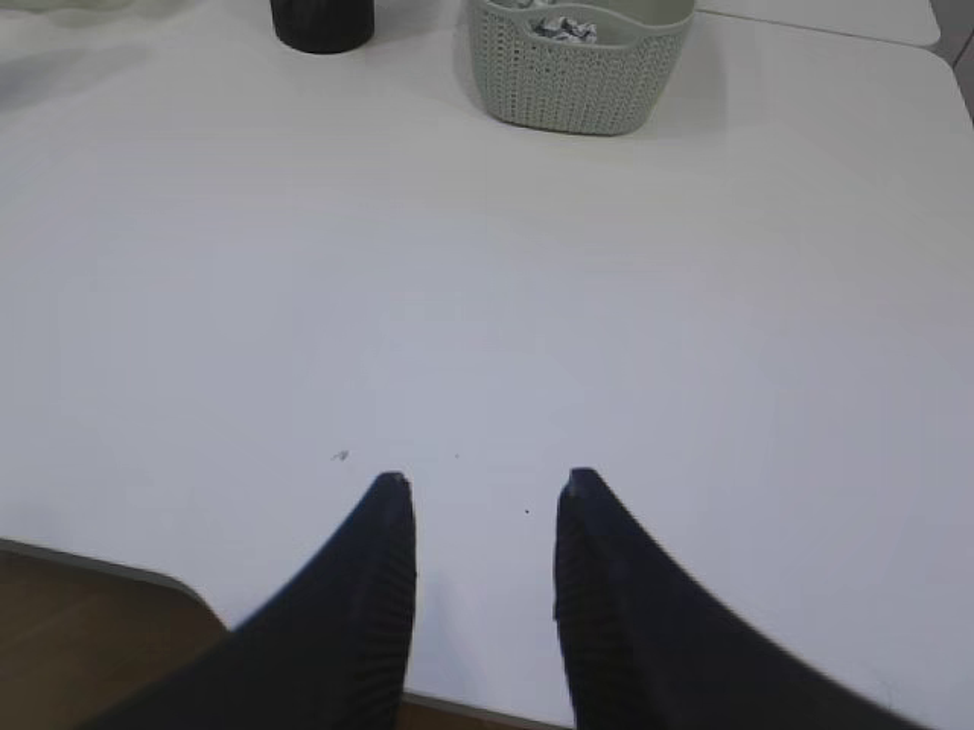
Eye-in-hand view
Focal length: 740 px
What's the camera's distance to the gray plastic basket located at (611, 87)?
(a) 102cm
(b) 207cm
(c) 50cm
c
